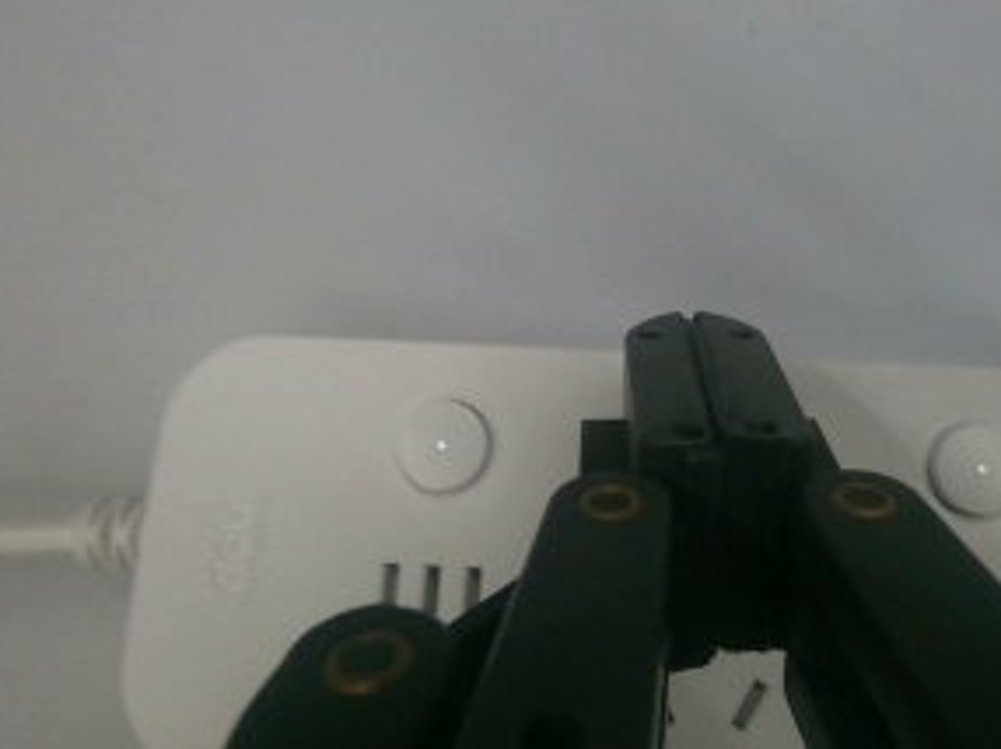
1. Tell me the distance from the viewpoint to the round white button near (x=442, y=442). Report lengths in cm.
roughly 11.9 cm
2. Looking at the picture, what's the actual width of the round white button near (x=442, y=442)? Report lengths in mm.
roughly 15 mm
